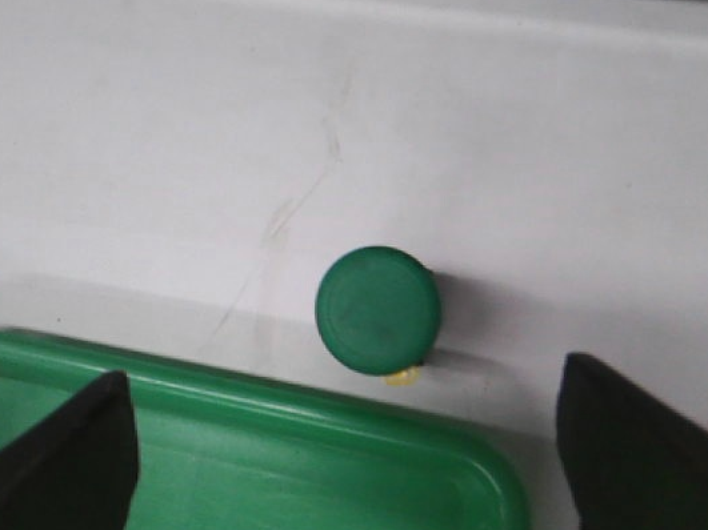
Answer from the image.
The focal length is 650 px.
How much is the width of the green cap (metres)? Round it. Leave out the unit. 0.04
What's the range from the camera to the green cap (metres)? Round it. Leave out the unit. 0.20
